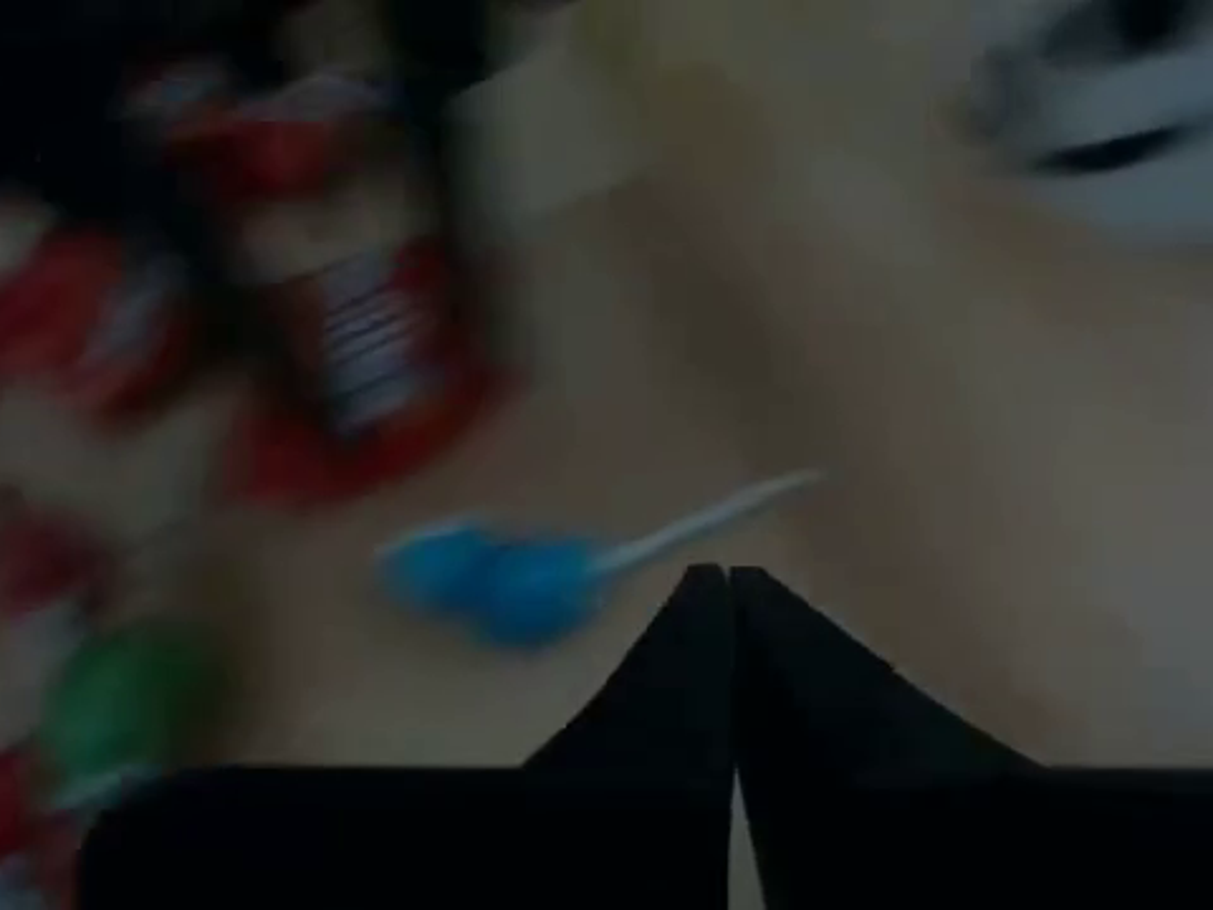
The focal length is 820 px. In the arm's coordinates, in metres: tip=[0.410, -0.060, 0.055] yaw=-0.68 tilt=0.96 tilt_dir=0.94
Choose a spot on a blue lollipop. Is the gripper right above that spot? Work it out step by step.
Blue lollipop: pixel (491, 580)
Going straight down, the gripper lands at: (728, 738)
Offset right in the picture ≈ -0.047 m
Offset up in the picture ≈ 0.028 m
Picture right, in the arm's axes = (cos(yaw), sin(yaw)) = (cos(-0.68), sin(-0.68)) = (0.778, -0.629)
Picture up, in the arm's axes = (-sin(yaw), cos(yaw)) = (0.629, 0.778)
Move = offset right × picture right + offset up × picture up = -0.047 × (0.778, -0.629) + 0.028 × (0.629, 0.778) = (-0.019, 0.051) m
Goal = tip + move = (0.410, -0.060) + (-0.019, 0.051) = (0.391, -0.009) m
Distance to move = √((-0.019)² + 0.051²) = 0.054 m
Lined up (within 0.02 m)? 0.054 ≥ 0.02, so no
